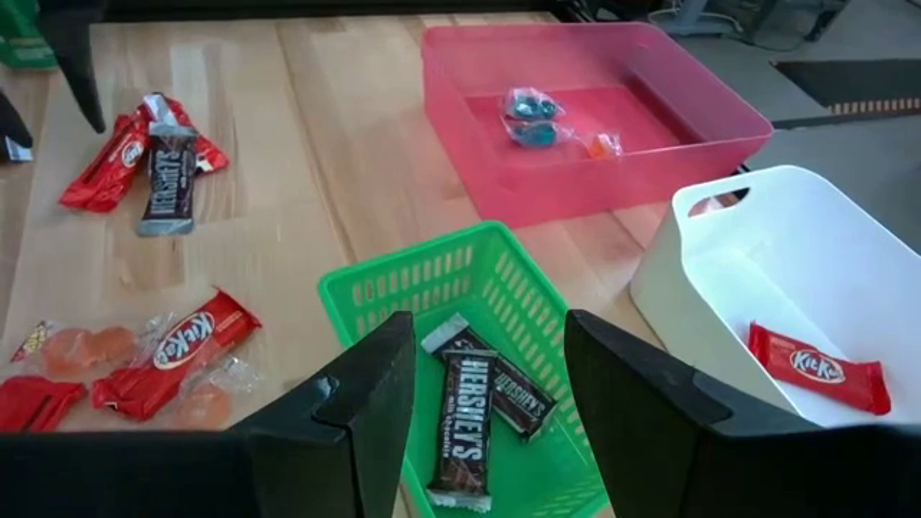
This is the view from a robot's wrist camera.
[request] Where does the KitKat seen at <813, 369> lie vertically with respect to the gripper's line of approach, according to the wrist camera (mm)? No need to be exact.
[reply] down 115
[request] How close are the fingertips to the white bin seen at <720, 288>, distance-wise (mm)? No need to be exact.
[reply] 298
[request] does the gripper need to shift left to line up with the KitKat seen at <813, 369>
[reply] No.
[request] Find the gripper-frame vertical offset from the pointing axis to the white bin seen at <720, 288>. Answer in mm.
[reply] down 87
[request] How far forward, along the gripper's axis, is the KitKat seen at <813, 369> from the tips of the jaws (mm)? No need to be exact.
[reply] 156
